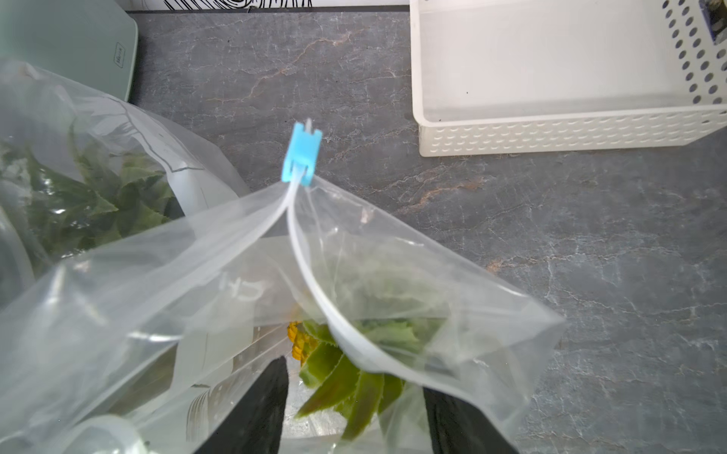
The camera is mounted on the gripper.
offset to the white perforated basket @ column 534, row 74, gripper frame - Right 0.240 m, up 0.106 m, forward 0.336 m.
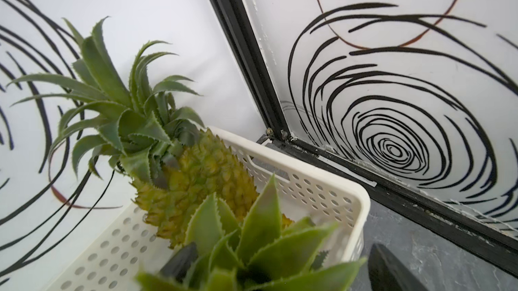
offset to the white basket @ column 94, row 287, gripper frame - Left 0.223 m, down 0.189 m, forward 0.095 m.
